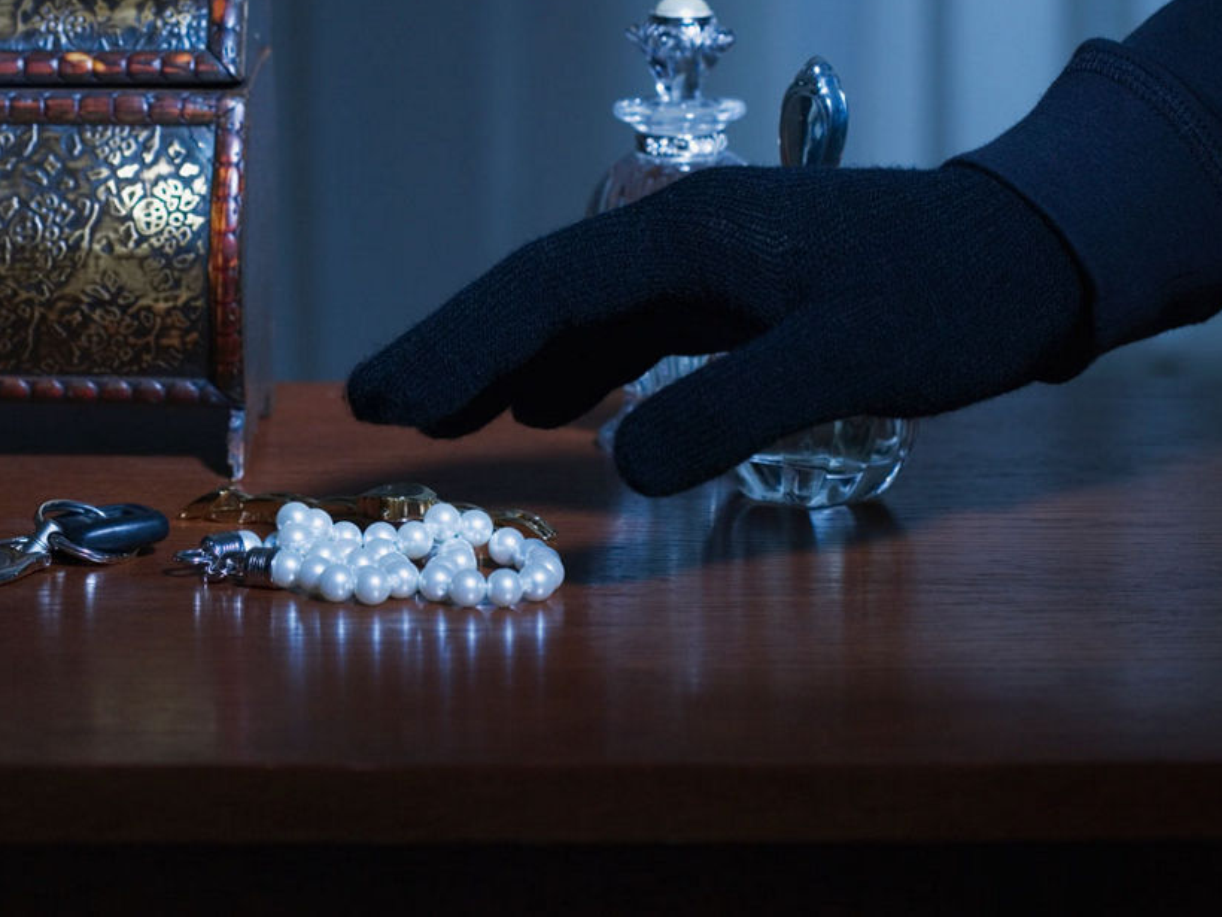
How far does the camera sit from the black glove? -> About 70 cm from the camera.
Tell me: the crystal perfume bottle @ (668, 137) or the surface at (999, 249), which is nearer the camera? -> I'd say the surface at (999, 249).
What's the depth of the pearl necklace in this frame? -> Close to 73 cm.
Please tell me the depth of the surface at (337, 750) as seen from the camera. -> Maybe 62 cm.
